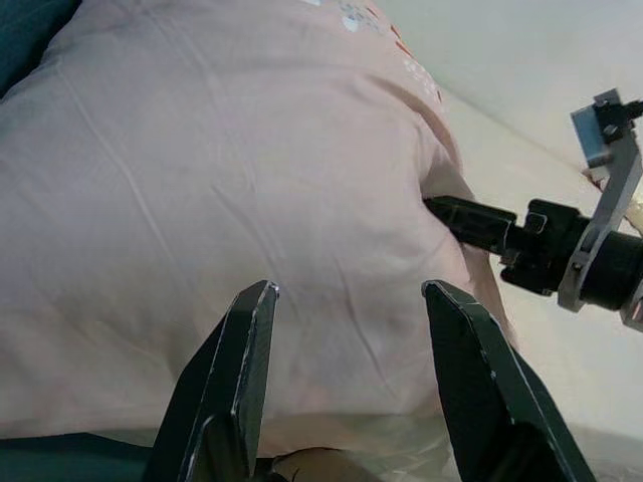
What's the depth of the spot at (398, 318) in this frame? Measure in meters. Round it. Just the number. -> 0.22
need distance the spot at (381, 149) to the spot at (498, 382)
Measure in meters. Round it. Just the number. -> 0.17
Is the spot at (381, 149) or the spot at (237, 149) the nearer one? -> spot at (237, 149)
